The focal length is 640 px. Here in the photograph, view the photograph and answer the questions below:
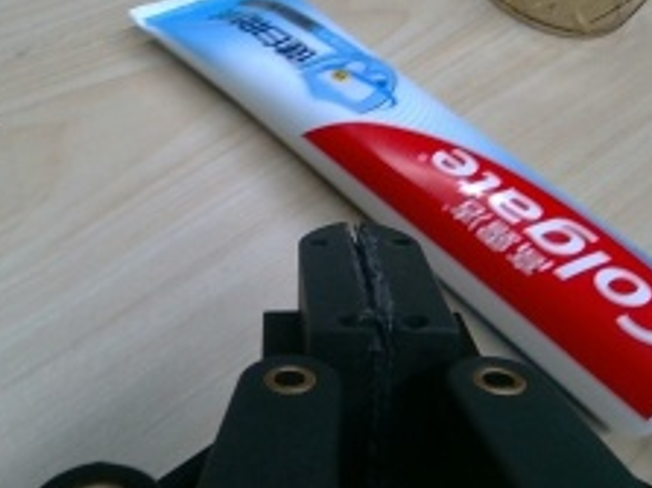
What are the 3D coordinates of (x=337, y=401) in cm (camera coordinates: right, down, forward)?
(0.1, 1.7, 6.7)

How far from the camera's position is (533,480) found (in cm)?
5.7

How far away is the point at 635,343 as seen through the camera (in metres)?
0.144

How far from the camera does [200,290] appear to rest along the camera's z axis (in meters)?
0.166

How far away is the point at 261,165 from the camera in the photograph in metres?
0.191

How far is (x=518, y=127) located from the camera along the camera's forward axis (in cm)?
22.0

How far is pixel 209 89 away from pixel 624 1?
158 millimetres

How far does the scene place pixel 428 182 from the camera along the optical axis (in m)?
0.164

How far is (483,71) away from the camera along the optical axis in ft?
0.761

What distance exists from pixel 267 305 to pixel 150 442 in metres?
0.045

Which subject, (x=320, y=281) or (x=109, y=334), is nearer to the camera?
(x=320, y=281)

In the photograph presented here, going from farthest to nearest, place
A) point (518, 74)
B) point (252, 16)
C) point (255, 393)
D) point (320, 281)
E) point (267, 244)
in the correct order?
point (518, 74) → point (252, 16) → point (267, 244) → point (320, 281) → point (255, 393)

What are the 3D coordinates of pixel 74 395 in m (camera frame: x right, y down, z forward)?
(-0.059, 0.036, 0.146)

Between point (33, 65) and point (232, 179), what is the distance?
0.247 ft

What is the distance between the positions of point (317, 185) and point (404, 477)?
0.397 ft

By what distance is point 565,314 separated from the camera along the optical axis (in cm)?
14.9

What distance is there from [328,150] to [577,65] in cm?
12.4

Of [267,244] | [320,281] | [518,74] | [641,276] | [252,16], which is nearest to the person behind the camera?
[320,281]

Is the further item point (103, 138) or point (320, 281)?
point (103, 138)

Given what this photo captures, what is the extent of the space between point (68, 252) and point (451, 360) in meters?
0.120

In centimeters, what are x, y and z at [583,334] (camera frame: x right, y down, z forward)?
(5.9, 2.1, 14.8)

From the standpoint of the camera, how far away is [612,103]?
23.6 cm

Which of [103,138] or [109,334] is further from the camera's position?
[103,138]
